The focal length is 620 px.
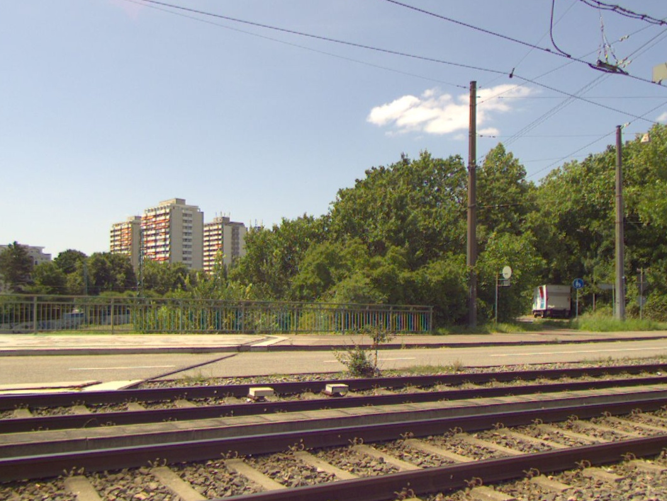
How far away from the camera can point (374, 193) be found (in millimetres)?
31714

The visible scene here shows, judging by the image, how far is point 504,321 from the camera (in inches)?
1250

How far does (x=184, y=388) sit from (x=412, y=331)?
17.3m

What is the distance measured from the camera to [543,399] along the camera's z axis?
857 cm

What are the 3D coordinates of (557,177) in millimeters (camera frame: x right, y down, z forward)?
(24948, -7759, 72664)

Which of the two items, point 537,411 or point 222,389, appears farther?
point 222,389

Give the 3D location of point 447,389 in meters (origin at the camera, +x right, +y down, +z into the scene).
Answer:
(1.61, 1.90, 8.92)

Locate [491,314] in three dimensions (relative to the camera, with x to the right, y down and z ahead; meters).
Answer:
(7.93, 3.12, 32.11)

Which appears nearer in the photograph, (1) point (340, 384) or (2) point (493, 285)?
(1) point (340, 384)

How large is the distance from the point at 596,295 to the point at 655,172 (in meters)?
12.8

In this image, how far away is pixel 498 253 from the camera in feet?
111

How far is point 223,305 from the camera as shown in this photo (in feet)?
76.6

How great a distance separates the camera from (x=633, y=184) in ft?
194

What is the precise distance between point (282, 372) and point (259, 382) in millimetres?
1865

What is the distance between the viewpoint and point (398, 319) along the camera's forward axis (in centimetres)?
2801

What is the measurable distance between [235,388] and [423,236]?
31.0 metres

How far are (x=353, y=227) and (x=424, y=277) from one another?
14.8 feet

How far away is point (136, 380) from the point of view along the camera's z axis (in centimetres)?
787

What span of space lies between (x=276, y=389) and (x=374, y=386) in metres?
1.43

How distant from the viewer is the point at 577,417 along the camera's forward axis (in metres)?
7.49

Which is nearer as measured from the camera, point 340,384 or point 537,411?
point 537,411

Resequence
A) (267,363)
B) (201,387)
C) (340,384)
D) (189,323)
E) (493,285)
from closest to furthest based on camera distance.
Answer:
(201,387) → (340,384) → (267,363) → (189,323) → (493,285)

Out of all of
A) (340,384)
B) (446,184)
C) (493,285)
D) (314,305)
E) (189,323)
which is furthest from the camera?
(446,184)
